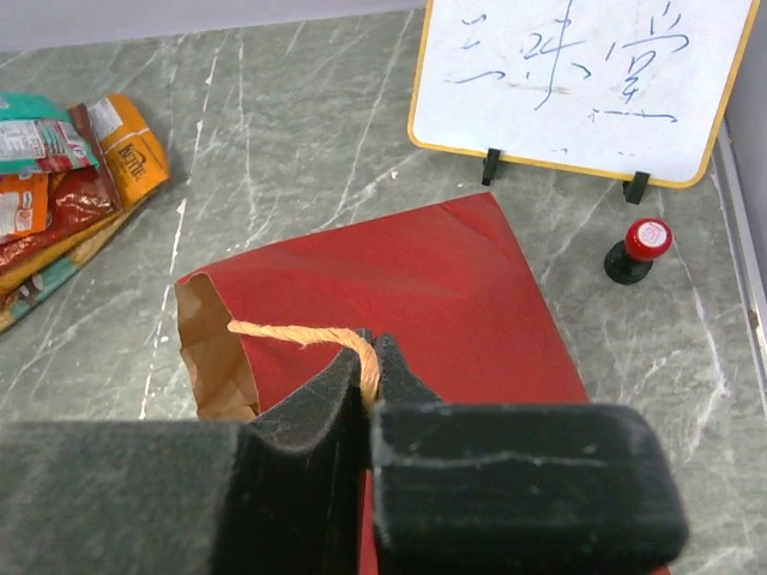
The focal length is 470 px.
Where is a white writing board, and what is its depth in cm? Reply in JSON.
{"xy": [611, 89], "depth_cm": 45.7}
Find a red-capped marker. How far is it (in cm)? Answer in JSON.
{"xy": [648, 240], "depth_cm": 39.7}
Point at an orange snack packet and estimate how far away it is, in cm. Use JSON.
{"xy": [22, 192], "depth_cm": 51.7}
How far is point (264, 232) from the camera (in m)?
0.543
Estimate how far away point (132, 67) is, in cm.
66.5
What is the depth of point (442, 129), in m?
0.507
